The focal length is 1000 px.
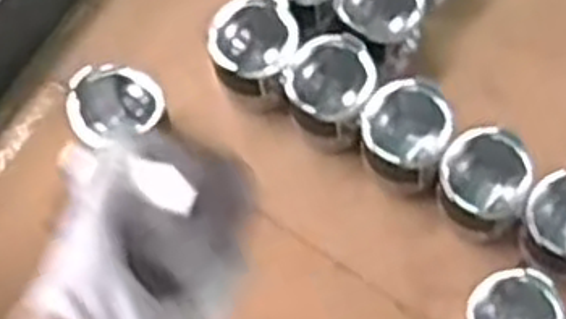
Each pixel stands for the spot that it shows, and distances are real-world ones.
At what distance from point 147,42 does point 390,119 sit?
0.274 meters

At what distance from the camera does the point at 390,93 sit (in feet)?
3.022

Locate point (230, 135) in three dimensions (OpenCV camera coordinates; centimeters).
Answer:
(-5.1, -2.3, 99.0)

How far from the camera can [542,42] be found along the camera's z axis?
3.343 ft

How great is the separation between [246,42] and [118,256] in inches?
18.30

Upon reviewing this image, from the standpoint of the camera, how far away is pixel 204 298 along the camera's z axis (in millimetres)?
579

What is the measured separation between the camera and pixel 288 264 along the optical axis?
92.4 centimetres

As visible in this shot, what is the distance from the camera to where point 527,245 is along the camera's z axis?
88.7 centimetres

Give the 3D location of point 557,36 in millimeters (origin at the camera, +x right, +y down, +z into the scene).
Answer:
(283, -127, 1020)

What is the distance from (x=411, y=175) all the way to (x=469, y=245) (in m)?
0.084

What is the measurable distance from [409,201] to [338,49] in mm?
157

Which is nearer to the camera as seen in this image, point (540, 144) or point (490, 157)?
point (490, 157)

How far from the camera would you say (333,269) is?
0.927 metres

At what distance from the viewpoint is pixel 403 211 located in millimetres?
933

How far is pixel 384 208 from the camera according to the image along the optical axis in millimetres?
942

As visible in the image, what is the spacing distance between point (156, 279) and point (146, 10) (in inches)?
21.15

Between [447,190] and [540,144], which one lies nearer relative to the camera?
[447,190]

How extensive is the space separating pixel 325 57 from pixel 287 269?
201 millimetres

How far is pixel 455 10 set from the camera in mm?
1015

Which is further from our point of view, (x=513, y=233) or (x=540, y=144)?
(x=540, y=144)

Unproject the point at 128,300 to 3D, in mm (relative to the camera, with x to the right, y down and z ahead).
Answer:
(-77, 70, 505)
